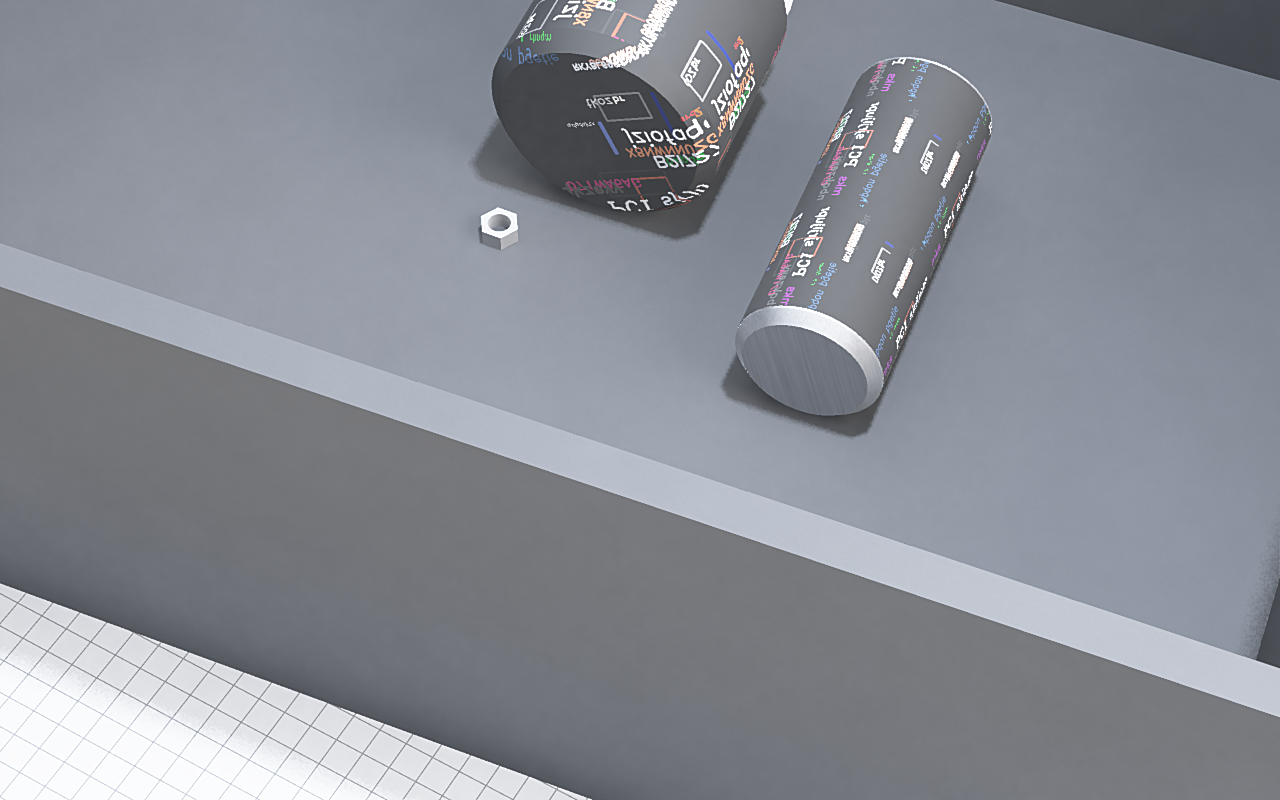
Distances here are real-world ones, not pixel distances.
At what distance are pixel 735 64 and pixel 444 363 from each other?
14.7cm

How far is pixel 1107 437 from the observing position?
2.854 feet

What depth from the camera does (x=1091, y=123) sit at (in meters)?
0.959

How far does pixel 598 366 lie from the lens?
88.6 cm

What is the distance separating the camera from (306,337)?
2.925 feet

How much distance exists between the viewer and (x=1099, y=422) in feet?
2.867

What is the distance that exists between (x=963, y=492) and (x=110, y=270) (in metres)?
0.315

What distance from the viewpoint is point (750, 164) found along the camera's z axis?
0.944 meters

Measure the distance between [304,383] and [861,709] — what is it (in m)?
0.174

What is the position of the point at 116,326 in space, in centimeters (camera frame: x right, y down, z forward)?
(-14.1, -2.0, 68.0)

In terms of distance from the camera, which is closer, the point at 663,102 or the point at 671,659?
the point at 671,659

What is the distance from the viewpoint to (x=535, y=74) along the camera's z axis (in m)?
0.882

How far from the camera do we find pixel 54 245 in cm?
91.5

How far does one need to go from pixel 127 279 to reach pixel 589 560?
29.7cm

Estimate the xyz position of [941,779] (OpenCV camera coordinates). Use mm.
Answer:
(83, 105, 696)

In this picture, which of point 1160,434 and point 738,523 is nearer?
point 738,523

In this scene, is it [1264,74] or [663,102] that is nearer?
[663,102]

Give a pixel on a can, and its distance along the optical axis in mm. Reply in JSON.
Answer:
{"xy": [865, 238], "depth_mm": 854}
